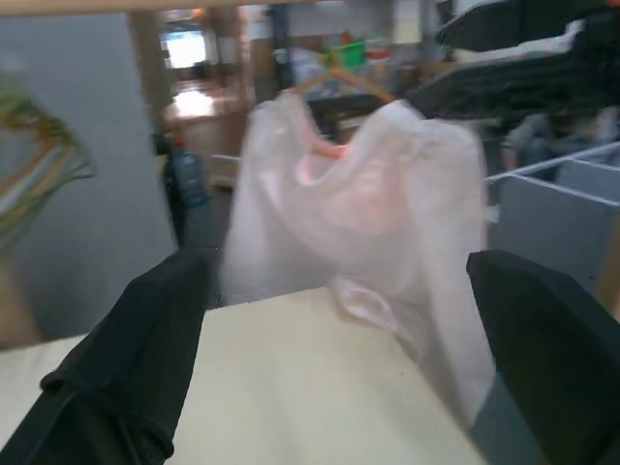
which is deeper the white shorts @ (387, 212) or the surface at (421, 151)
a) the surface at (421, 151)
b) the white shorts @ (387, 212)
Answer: b) the white shorts @ (387, 212)
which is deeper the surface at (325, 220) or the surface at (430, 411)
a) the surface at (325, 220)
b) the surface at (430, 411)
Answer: a) the surface at (325, 220)
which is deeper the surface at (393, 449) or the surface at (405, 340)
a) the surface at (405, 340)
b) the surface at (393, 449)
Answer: a) the surface at (405, 340)
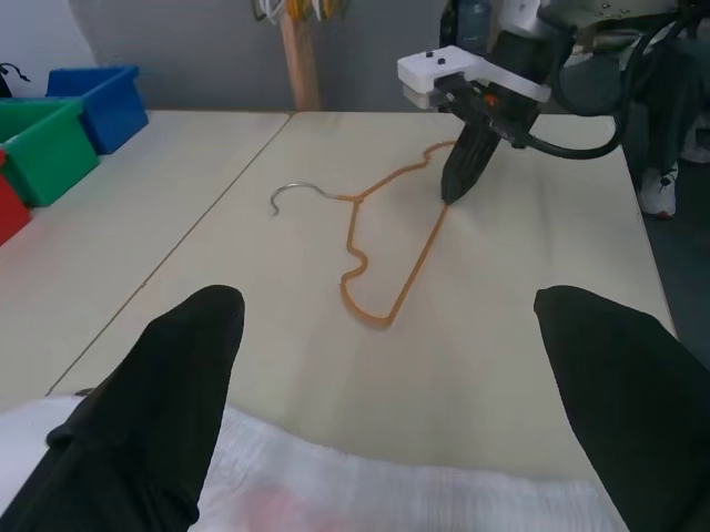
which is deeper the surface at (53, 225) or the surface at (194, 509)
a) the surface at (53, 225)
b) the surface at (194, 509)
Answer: a) the surface at (53, 225)
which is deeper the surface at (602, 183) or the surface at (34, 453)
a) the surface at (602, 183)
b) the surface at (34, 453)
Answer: a) the surface at (602, 183)
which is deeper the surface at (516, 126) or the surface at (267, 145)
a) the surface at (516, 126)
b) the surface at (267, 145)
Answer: b) the surface at (267, 145)
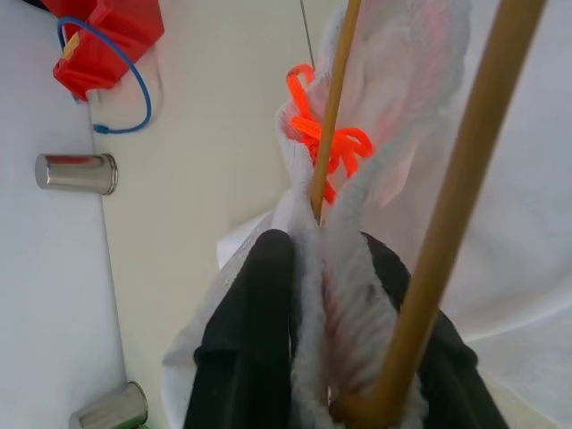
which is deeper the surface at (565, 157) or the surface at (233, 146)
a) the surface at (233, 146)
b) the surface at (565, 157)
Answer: a) the surface at (233, 146)
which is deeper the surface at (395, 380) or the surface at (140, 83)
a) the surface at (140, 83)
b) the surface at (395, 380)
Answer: a) the surface at (140, 83)
